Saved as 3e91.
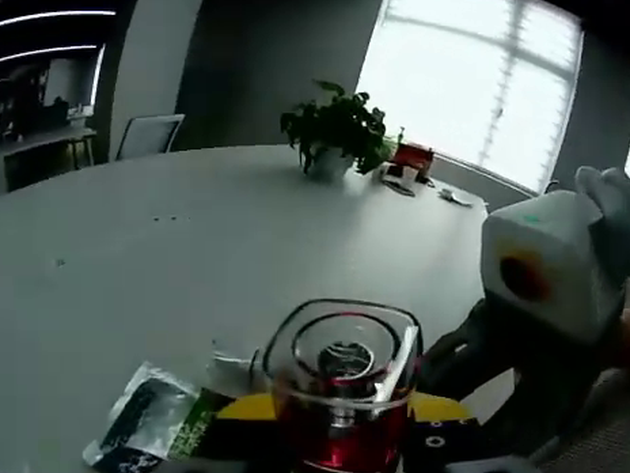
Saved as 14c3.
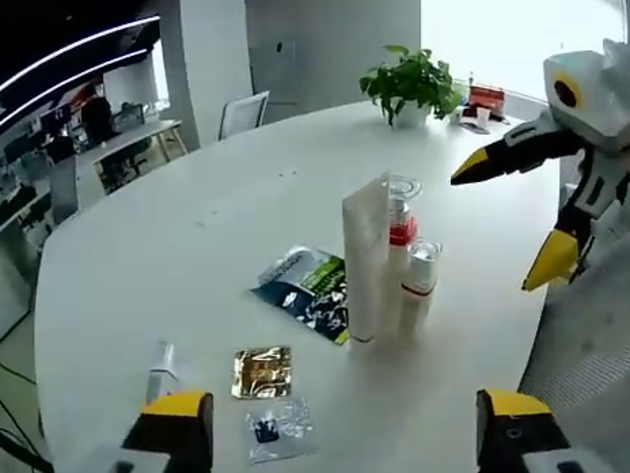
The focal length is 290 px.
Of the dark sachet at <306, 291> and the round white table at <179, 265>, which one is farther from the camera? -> The round white table is the farther one.
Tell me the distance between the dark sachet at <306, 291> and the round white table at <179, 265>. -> Approximately 23.3 cm.
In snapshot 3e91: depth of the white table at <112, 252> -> Roughly 35.8 cm.
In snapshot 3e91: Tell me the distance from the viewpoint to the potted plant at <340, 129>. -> Approximately 85.8 cm.
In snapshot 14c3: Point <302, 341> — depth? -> That's 30.5 cm.
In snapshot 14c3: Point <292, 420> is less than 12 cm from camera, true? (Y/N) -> N.
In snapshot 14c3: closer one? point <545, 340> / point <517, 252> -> point <545, 340>
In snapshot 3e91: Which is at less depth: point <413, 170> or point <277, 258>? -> Point <277, 258> is closer.
